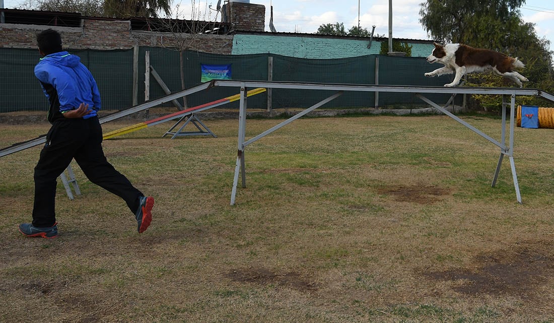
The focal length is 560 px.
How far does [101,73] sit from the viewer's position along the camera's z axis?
1697 cm

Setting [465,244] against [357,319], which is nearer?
[357,319]

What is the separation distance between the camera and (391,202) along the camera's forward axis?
6.42 metres

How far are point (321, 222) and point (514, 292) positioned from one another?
2.12 metres

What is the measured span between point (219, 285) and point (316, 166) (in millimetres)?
5094

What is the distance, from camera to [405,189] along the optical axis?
23.4ft

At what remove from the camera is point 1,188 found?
6930mm

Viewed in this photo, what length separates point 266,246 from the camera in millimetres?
4777

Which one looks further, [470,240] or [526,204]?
[526,204]

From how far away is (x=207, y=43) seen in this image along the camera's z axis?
21.8 m

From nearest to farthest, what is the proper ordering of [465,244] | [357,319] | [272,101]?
[357,319] < [465,244] < [272,101]

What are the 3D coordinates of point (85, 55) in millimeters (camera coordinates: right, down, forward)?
(-5653, -3128, 16641)

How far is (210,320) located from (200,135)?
983 cm

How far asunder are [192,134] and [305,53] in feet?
41.7

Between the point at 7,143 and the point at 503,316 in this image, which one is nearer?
the point at 503,316

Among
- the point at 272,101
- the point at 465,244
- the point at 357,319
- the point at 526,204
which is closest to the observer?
the point at 357,319

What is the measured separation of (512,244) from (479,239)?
0.28m

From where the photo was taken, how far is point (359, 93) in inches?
806

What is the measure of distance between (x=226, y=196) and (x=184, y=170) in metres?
1.86

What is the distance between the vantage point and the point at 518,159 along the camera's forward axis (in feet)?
31.6

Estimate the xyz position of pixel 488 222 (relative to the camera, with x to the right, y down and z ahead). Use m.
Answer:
(2.08, 0.60, 5.54)

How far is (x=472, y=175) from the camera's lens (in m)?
8.05

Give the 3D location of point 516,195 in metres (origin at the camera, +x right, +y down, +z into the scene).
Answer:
(2.76, 0.39, 6.46)
